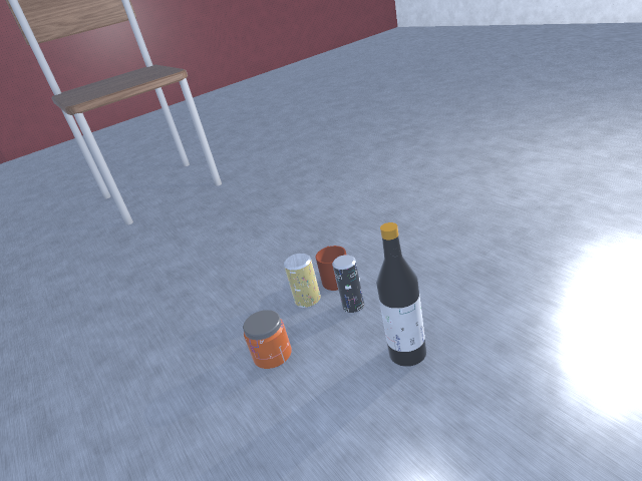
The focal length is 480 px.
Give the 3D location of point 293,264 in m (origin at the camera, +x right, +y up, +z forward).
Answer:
(-0.065, -0.055, 1.120)

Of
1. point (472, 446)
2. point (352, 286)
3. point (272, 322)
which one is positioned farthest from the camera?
point (352, 286)

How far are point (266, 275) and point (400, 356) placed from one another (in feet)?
1.688

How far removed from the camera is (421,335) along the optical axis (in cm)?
92.4

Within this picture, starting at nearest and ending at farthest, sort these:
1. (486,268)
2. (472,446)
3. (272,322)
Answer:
(472,446) < (272,322) < (486,268)

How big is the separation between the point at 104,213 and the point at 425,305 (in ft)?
4.724

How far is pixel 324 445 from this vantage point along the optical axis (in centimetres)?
83.3

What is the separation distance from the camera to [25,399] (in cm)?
109.2

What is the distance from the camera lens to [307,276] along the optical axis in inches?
44.18

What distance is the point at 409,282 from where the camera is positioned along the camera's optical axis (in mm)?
854

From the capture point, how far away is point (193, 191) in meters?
1.964

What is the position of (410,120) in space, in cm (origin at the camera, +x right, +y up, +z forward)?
(40.6, 54.2, 216.2)

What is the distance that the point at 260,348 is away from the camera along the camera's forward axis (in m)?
0.980

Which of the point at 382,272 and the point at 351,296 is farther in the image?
the point at 351,296

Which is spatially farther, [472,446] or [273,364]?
[273,364]

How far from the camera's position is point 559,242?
118.7 centimetres

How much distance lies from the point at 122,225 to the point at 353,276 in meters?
1.123

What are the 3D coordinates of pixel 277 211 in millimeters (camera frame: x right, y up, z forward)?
(-150, 99, 1649)

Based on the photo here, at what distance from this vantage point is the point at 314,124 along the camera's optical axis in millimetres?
2401

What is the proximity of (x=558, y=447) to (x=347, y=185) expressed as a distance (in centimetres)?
113.1

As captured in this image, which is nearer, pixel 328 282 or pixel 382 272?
pixel 382 272

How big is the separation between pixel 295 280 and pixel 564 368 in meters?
0.579

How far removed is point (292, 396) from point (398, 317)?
0.873 feet
